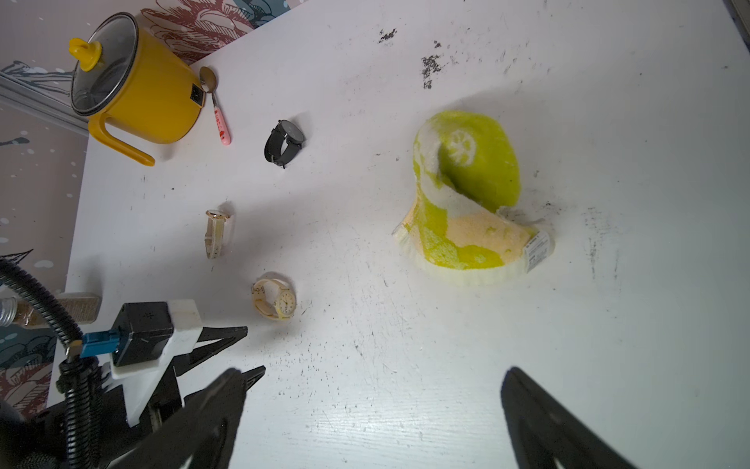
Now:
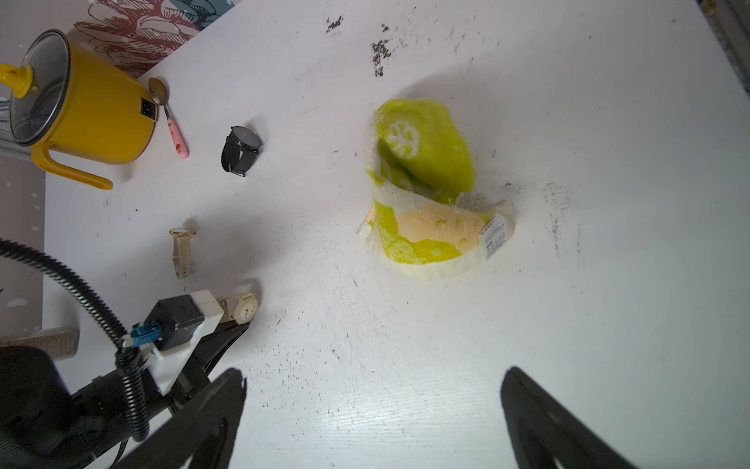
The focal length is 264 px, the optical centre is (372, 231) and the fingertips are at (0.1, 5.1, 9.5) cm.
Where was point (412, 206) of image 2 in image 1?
[467, 210]
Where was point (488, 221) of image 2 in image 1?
[532, 235]
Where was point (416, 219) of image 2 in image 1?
[467, 224]
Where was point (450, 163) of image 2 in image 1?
[500, 176]
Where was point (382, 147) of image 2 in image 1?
[442, 152]
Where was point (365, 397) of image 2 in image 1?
[385, 396]
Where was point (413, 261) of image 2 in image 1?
[454, 266]
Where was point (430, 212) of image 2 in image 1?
[482, 218]
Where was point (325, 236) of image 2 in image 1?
[358, 234]
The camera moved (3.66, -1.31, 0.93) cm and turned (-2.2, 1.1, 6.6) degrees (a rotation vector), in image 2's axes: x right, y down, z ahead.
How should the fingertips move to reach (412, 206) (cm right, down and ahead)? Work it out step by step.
In image 1: (467, 210)
Lens distortion: small
With the camera's turn undone = (467, 210) rotated by (2.2, -1.1, -6.6) degrees = (458, 189)
Shift in x = 458 - 412 = 46 px
Pixels from centre = 458 - 372 = 86 px
Depth = (focal length × move right - pixels from centre × move ahead) / shift = (264 × 3.66 - 86 × 0.93) / 46 = (966.24 - 79.98) / 46 = 886.26 / 46 = 19.3 cm
Right of the camera = (x - centre x) × depth / focal length = (412 - 372) × 19.3 / 264 = 2.9 cm
Down from the camera = (y - centre y) × depth / focal length = (206 - 231) × 19.3 / 264 = -1.8 cm
From the fingertips = (right, down, depth) - fingertips = (2.9, -1.8, 19.3) - (0.1, 5.1, 9.5) = (2.8, -6.9, 9.8) cm
If I closed now, would that point be between the fingertips? no
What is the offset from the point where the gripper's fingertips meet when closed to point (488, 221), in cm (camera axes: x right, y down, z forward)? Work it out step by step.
In image 1: (532, 235)
Lens distortion: small
With the camera's turn undone = (532, 235) rotated by (2.2, -1.1, -6.6) degrees = (524, 207)
Shift in x = 524 - 488 = 36 px
Pixels from centre = 524 - 372 = 152 px
Depth = (focal length × move right - pixels from centre × move ahead) / shift = (264 × 3.66 - 152 × 0.93) / 36 = (966.24 - 141.36) / 36 = 824.88 / 36 = 22.9 cm
Right of the camera = (x - centre x) × depth / focal length = (488 - 372) × 22.9 / 264 = 10.1 cm
Down from the camera = (y - centre y) × depth / focal length = (221 - 231) × 22.9 / 264 = -0.9 cm
From the fingertips = (right, down, depth) - fingertips = (10.1, -0.9, 22.9) - (0.1, 5.1, 9.5) = (10.0, -6.0, 13.4) cm
If I closed now, would that point be between the fingertips? no
